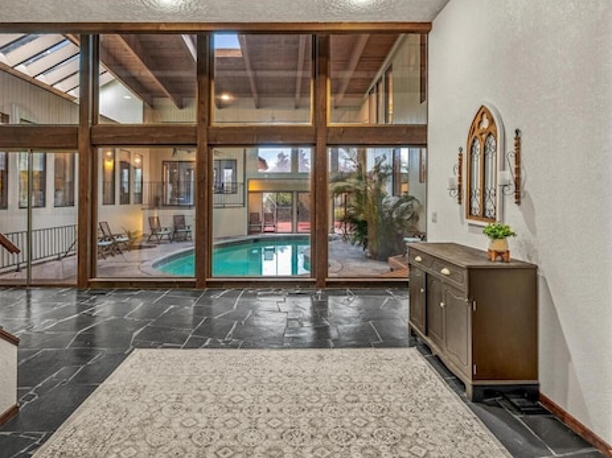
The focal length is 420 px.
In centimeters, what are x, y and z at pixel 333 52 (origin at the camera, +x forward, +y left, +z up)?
(677, -46, 287)

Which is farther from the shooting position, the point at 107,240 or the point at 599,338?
the point at 107,240

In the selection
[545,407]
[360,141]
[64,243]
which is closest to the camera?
[545,407]

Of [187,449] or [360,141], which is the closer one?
[187,449]

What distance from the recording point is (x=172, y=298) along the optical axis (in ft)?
20.7

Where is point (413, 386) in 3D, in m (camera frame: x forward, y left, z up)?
(3.30, -0.84, -1.23)

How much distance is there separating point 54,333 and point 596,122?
17.5 feet

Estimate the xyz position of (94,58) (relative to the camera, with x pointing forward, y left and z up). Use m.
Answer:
(6.85, 3.34, 2.71)

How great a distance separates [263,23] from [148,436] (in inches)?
187

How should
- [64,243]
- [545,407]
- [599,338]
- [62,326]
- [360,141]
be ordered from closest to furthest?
[599,338]
[545,407]
[62,326]
[360,141]
[64,243]

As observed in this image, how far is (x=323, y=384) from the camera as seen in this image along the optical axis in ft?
11.1

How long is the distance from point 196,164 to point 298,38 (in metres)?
2.59

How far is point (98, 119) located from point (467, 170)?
5764 millimetres

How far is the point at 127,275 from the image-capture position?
7132 mm

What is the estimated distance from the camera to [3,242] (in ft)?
10.1

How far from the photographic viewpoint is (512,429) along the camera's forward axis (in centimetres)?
269

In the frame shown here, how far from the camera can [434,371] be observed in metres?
3.56

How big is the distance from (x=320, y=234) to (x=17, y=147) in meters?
4.98

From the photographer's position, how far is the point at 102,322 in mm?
5139

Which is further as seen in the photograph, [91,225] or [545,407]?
[91,225]

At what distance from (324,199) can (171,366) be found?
149 inches

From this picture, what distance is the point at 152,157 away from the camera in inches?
281

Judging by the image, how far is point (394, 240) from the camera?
7.04 m
